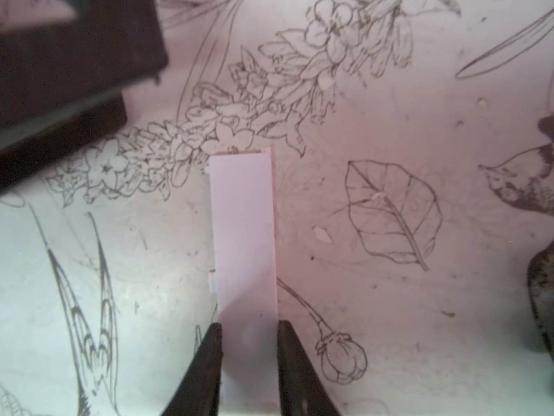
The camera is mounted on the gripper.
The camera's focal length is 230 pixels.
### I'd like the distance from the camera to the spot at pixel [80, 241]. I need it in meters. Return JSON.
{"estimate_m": 0.089}

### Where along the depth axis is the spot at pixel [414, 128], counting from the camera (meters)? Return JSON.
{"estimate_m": 0.097}

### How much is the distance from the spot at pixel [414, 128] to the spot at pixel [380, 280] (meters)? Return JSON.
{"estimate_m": 0.057}

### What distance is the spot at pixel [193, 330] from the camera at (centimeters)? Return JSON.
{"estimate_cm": 9.6}

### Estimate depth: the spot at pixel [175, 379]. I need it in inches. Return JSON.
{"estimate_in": 3.8}

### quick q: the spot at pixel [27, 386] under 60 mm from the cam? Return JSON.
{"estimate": false}

